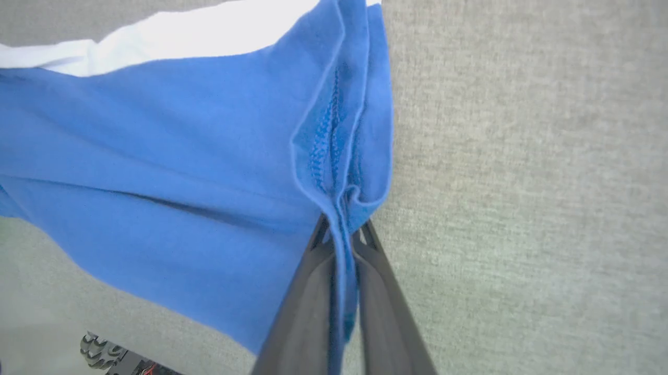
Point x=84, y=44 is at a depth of 15 centimetres.
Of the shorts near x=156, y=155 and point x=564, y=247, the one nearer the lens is point x=564, y=247.
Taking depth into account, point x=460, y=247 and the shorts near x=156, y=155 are 16 centimetres apart.
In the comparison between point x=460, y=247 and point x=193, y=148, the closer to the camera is point x=460, y=247.
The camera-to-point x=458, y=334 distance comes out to 11 centimetres.
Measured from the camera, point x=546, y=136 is 10 centimetres away.
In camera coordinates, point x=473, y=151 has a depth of 11 centimetres.
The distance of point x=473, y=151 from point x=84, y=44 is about 23 centimetres.
